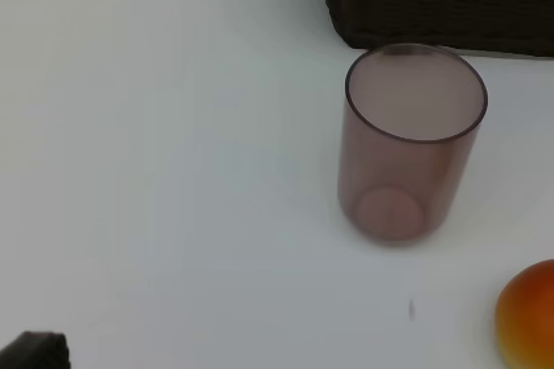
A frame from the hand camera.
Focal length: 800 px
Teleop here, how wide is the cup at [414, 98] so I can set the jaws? roughly 6.3 centimeters
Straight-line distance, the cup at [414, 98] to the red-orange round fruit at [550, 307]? About 12.8 centimeters, straight-line.
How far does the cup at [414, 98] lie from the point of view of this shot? That's 43.5 centimeters.
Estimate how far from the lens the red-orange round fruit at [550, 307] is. The red-orange round fruit at [550, 307] sits about 38.8 centimeters away.
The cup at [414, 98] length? I make the cup at [414, 98] about 10.7 centimeters.
